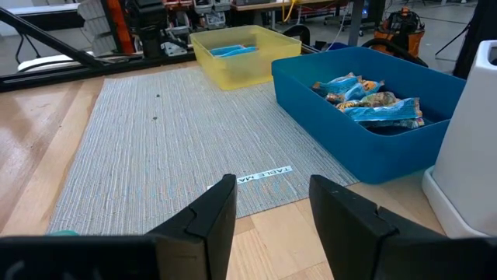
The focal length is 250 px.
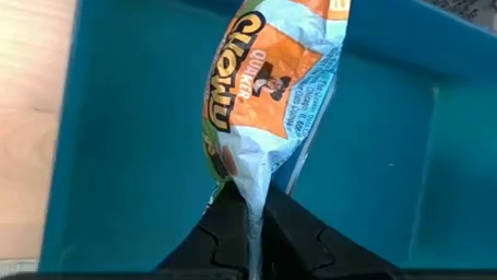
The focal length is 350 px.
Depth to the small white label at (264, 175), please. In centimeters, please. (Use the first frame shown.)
28.8
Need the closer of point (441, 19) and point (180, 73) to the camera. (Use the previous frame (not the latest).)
point (180, 73)
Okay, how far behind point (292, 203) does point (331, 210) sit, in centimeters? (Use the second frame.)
13.4
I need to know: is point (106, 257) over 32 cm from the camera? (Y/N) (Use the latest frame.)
N
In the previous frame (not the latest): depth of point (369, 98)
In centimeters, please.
37.3
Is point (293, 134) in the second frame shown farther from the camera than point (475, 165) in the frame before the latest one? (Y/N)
N
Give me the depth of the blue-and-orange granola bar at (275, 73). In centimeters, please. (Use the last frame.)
8.9
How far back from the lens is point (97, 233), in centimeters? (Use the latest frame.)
15.1
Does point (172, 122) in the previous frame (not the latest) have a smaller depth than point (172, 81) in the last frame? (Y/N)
N
